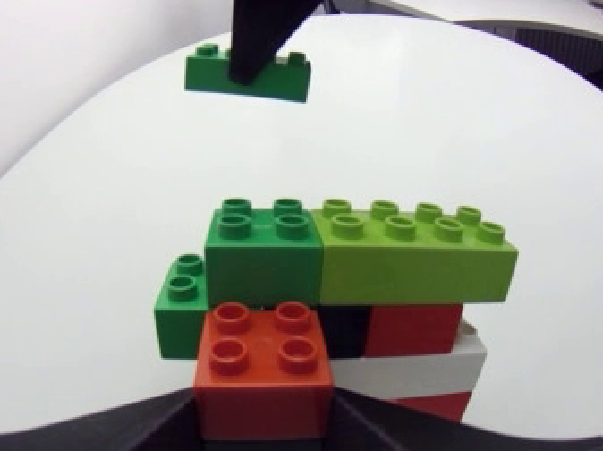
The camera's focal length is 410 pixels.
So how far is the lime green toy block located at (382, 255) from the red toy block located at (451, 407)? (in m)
Roughly 0.068 metres.
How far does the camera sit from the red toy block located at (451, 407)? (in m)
Roughly 0.133 metres.
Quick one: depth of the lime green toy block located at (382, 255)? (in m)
Roughly 0.111 metres.
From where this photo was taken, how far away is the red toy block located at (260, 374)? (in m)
Roughly 0.096 metres.
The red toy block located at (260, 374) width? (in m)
Roughly 0.033 metres.
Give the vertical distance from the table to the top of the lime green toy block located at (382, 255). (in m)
Roughly 0.163 metres.
